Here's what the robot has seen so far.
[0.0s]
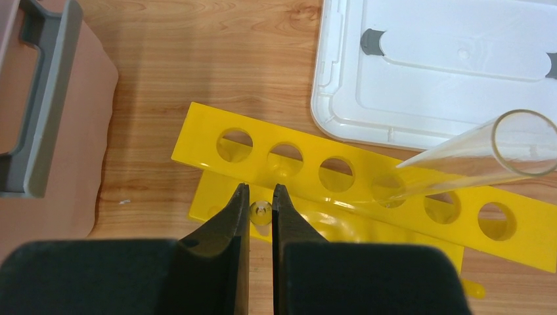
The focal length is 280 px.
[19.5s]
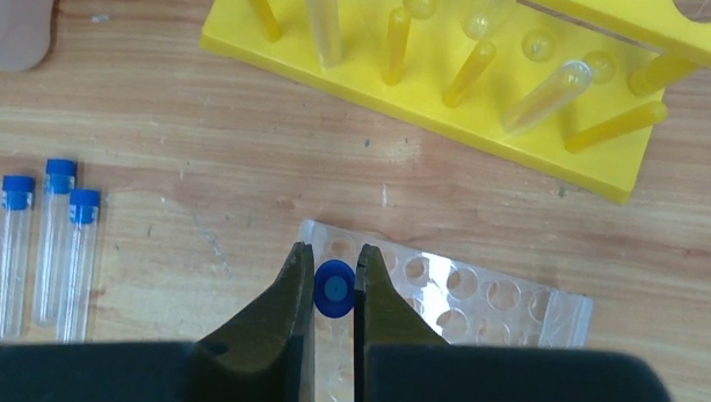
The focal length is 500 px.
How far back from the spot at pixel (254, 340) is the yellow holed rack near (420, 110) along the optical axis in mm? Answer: Approx. 167 millimeters
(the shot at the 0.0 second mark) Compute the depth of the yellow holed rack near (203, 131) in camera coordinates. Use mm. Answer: Approx. 172 millimeters
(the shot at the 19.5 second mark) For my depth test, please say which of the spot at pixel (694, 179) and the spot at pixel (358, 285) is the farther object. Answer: The spot at pixel (694, 179)
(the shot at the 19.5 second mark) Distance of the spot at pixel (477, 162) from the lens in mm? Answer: Approx. 258 millimeters
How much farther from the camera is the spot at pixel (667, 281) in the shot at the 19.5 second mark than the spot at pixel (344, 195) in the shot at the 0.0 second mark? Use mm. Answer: 86 millimeters
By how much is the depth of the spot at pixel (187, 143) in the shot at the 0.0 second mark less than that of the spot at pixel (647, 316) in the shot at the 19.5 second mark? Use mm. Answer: 79 millimeters
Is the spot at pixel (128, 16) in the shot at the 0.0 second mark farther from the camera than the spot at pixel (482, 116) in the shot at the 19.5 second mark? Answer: Yes
